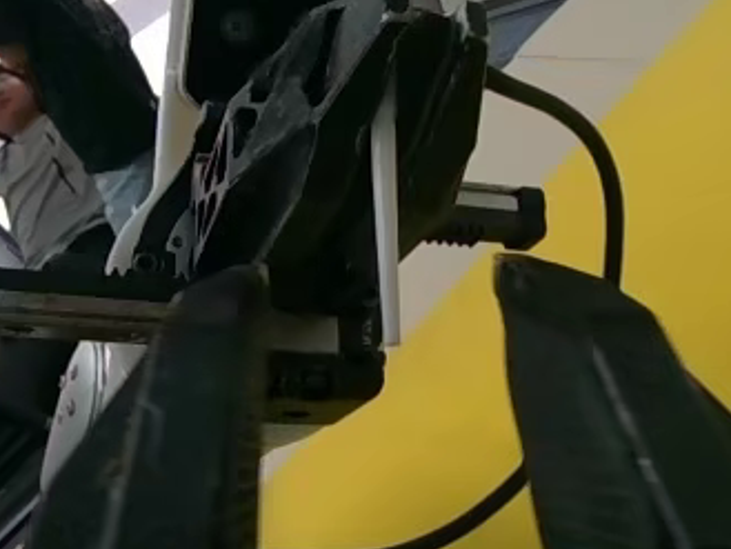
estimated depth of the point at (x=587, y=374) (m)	0.075
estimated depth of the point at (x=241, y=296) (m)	0.087
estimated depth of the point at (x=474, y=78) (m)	0.112
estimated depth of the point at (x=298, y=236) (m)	0.135
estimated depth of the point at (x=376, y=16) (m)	0.108
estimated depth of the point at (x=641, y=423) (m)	0.069
